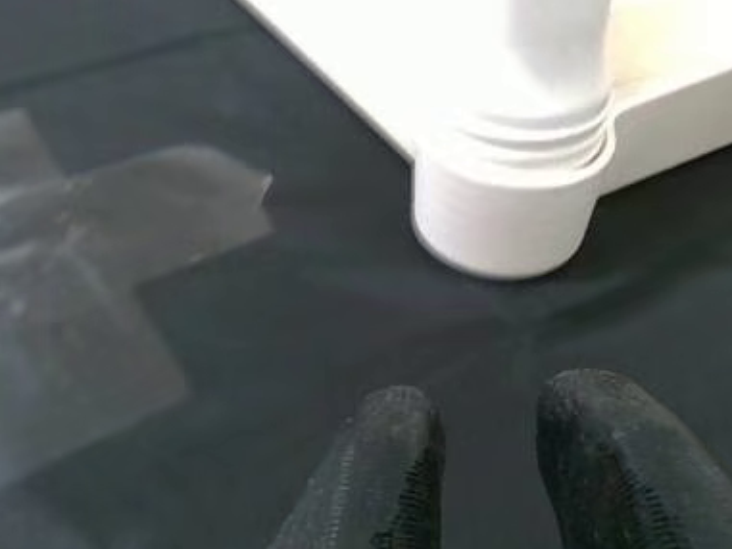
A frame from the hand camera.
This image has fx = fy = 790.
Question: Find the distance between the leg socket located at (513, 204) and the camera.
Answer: 19.4 cm

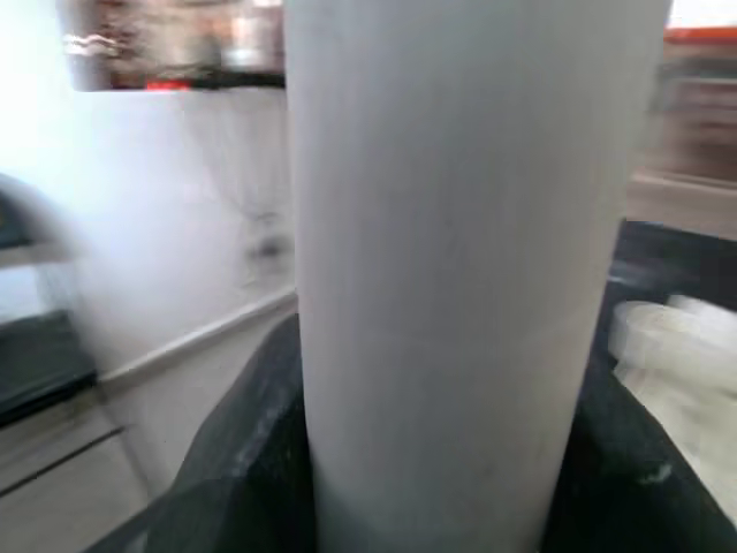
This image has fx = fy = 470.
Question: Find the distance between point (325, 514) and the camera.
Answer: 6.2 cm

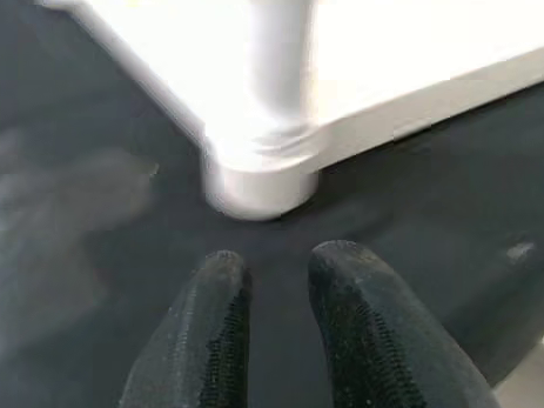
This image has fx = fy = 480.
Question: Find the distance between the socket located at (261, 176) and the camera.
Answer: 21.2 cm

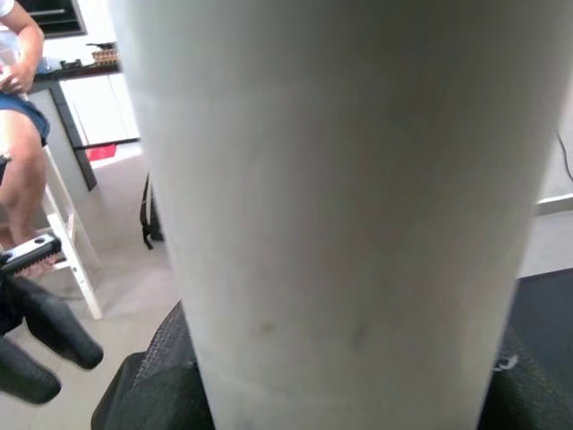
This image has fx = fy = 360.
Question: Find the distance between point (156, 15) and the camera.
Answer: 4.5 cm

